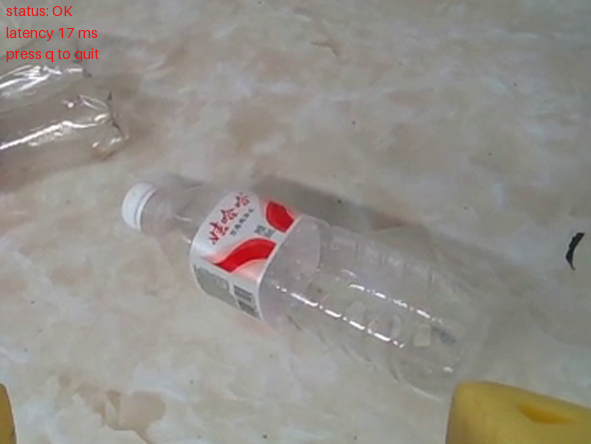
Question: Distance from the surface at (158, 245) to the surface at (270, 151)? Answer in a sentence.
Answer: Taking depth into account, the surface at (270, 151) and the surface at (158, 245) are 10.5 cm apart.

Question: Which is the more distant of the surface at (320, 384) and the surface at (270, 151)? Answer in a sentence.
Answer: Between the surface at (320, 384) and the surface at (270, 151), the more distant from the lens is the surface at (270, 151).

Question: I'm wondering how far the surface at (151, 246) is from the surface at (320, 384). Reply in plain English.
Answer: Straight-line distance, the surface at (320, 384) to the surface at (151, 246): 15.0 cm.

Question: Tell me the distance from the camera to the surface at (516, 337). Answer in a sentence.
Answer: Relative to the camera, the surface at (516, 337) sits at a depth of 37.5 cm.

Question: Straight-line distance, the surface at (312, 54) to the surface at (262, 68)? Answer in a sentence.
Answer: In the real scene, the surface at (312, 54) and the surface at (262, 68) are separated by 4.1 cm, point to point.

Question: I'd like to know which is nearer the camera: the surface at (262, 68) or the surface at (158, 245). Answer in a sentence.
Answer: Out of the surface at (262, 68) and the surface at (158, 245), closest to the camera is the surface at (158, 245).

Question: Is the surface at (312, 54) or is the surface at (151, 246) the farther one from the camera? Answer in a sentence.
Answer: From the camera's viewpoint, the farther of the surface at (312, 54) and the surface at (151, 246) is the surface at (312, 54).

